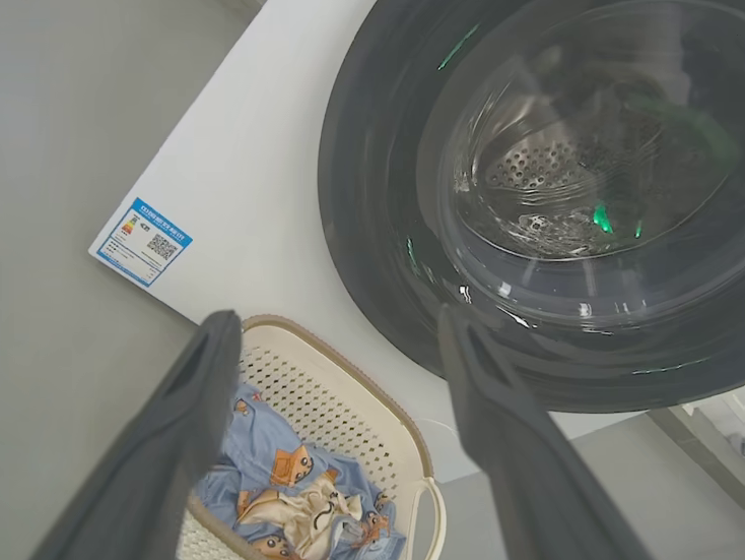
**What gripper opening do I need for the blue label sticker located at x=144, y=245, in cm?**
6.4 centimetres.

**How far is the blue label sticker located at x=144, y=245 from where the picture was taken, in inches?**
20.2 inches.

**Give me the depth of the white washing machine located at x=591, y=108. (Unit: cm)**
41.3 centimetres.

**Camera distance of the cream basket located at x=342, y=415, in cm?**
58.6 centimetres.

